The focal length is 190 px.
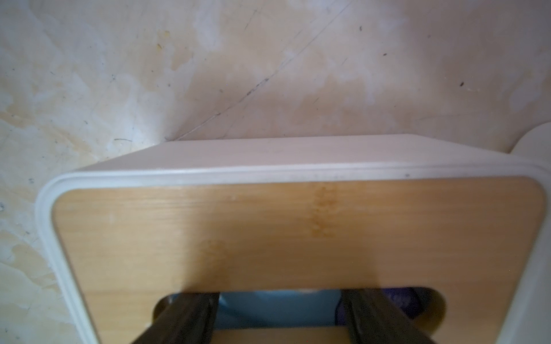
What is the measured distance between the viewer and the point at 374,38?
0.101 metres

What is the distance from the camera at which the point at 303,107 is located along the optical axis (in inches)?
4.38

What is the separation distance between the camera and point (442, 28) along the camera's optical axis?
0.327 ft

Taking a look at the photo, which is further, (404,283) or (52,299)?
(52,299)

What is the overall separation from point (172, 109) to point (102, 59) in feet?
0.140

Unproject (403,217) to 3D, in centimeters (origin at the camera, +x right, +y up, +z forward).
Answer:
(4.0, -1.4, 6.1)

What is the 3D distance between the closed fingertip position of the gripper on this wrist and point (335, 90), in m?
0.098

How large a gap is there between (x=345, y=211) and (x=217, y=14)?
10.9 cm

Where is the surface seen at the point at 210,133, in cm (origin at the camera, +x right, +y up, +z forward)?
(-4.0, 2.0, 11.6)

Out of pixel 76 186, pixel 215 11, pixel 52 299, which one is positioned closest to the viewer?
pixel 76 186

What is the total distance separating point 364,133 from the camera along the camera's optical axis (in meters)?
0.115

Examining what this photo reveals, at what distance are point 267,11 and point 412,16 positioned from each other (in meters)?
0.074

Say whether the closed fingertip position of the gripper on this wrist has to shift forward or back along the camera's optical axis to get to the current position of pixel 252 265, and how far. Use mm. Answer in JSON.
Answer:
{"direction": "back", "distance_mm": 29}

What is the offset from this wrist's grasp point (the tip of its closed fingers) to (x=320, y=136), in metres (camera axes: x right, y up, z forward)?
(0.026, 0.069, 0.021)

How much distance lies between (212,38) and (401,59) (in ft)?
0.333

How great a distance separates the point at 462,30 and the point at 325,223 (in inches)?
4.83

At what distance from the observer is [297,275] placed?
68 millimetres

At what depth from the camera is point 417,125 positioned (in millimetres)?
113

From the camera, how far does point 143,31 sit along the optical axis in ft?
0.334

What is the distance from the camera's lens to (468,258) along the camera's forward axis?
0.066m

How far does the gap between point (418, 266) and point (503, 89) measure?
114mm

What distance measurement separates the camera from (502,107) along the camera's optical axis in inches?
4.32

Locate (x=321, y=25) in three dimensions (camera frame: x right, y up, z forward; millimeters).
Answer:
(23, 70, 100)

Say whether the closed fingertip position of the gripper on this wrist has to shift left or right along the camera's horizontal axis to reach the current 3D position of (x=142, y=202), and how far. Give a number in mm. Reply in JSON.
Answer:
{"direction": "left", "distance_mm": 43}

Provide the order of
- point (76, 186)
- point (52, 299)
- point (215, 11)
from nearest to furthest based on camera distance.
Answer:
point (76, 186)
point (215, 11)
point (52, 299)

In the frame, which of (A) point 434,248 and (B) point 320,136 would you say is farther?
(B) point 320,136

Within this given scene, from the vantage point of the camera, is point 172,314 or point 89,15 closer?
point 172,314
